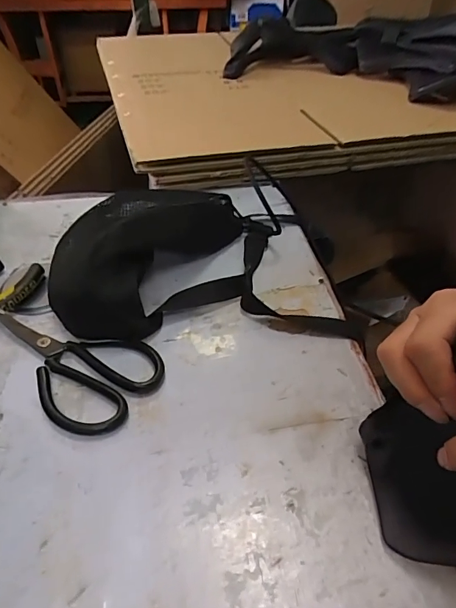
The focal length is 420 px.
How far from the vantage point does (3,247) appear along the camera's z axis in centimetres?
52.2

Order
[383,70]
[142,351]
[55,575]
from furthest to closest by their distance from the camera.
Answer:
[383,70] > [142,351] > [55,575]

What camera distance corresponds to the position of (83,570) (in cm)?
25.4

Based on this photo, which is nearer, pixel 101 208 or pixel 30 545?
pixel 30 545

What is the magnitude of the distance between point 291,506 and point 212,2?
8.926 ft

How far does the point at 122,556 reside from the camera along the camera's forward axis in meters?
0.261

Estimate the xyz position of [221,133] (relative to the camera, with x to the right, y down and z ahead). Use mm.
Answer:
(-11, -319, 866)

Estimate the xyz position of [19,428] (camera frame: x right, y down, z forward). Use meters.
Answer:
(-0.170, 0.103, 0.334)

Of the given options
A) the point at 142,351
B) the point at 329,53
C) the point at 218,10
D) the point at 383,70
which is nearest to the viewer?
the point at 142,351

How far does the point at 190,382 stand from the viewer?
1.221 feet

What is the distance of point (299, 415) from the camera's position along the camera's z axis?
0.345 meters

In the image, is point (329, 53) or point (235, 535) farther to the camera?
point (329, 53)

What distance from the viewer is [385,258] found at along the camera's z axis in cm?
119.5

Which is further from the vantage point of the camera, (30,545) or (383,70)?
(383,70)

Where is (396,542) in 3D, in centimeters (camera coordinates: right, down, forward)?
(11.0, 15.6, 25.6)

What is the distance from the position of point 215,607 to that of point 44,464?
0.542 feet

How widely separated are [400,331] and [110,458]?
0.232m

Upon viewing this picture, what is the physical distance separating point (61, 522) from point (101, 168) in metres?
0.841

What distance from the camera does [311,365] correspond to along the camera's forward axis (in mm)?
386

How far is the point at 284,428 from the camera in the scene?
1.100ft

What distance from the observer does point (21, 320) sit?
430mm

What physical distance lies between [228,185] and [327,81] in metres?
0.386

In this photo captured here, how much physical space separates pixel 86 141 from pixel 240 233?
622mm
